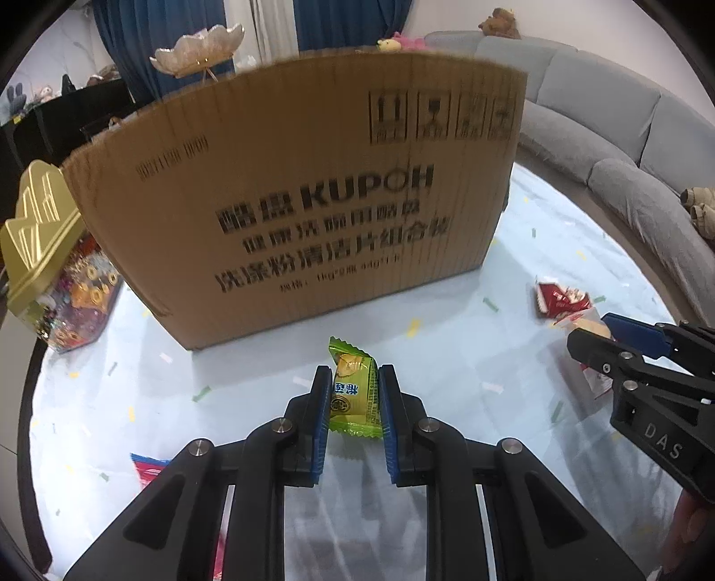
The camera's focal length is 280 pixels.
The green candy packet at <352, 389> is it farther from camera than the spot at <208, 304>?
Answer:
no
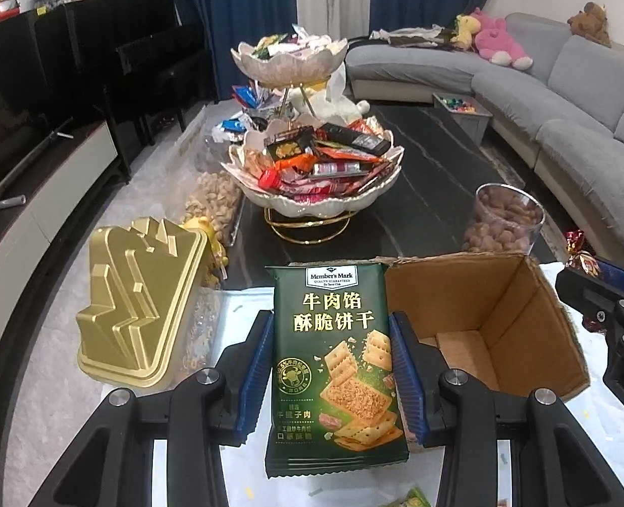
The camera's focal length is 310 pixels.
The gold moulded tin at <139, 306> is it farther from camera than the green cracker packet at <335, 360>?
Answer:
yes
